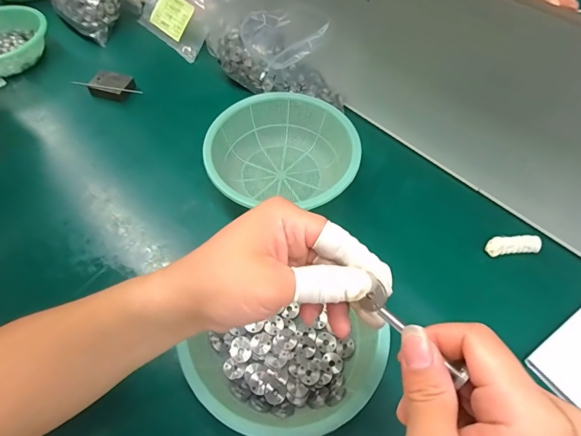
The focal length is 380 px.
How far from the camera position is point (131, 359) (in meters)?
0.27

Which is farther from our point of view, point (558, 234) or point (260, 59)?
point (260, 59)

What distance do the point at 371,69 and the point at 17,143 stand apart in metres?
0.54

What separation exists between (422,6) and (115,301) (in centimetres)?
50.9

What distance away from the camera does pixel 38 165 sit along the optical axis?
1.873 ft

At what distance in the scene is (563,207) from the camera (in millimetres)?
478

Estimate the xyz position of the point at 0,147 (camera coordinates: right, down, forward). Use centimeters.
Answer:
(-43.1, -10.5, 53.1)

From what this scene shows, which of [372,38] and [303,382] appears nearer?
[303,382]

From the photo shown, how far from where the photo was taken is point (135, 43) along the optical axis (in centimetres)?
71.1

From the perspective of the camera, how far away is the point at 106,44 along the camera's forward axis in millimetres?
688

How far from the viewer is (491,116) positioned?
51.2 cm

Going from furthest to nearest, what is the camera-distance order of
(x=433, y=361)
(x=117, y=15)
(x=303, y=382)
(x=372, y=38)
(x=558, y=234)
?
(x=117, y=15)
(x=372, y=38)
(x=558, y=234)
(x=303, y=382)
(x=433, y=361)

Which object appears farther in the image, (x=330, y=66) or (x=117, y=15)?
(x=117, y=15)

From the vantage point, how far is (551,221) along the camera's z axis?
484 mm

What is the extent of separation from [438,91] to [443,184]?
12.9 cm

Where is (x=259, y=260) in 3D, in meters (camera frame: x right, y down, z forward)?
(-0.019, 0.025, 0.224)

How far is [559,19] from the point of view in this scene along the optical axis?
0.46m

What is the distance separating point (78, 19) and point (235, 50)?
1.084ft

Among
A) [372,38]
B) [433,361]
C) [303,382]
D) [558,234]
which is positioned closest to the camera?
[433,361]

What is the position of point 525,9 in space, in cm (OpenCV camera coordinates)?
(27.6, -24.7, 46.5)

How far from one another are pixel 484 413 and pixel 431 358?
3.0cm

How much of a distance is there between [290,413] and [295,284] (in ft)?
0.64

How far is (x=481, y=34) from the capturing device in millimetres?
493
